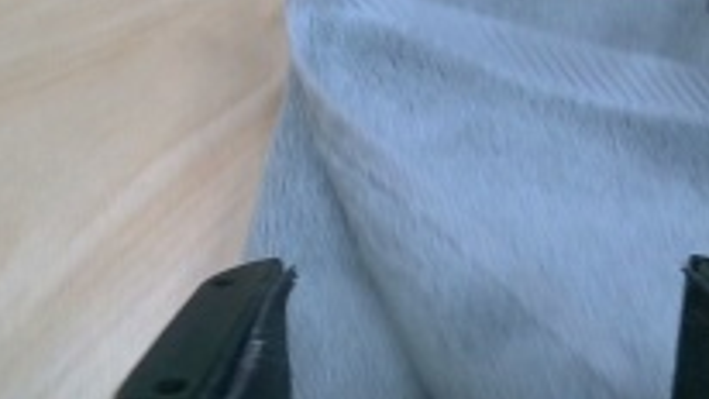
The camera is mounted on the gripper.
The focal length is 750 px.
**Question:** how far away is the towel near column 545, row 197 from the camera in this shot
**Answer:** about 7.0 inches

**Question:** How far is the point at column 259, row 197 from where the picture was taken?
**Answer:** about 6.5 inches

**Question:** Distance of the point at column 166, row 156 from the lens?
**Answer:** about 6.6 inches

**Question:** Quick sanity check: the point at column 187, row 135 more than 3.7 inches out from the camera? Yes or no?
**Answer:** yes

**Question:** how far away is the point at column 342, row 362 from the camera in this shot
**Answer:** about 5.2 inches

**Question:** Tell me the distance from the camera to the point at column 487, row 342.
**Answer:** about 5.0 inches

**Question:** Given 5 inches, is the point at column 690, row 166 nearer the camera than that? Yes or no?
**Answer:** no

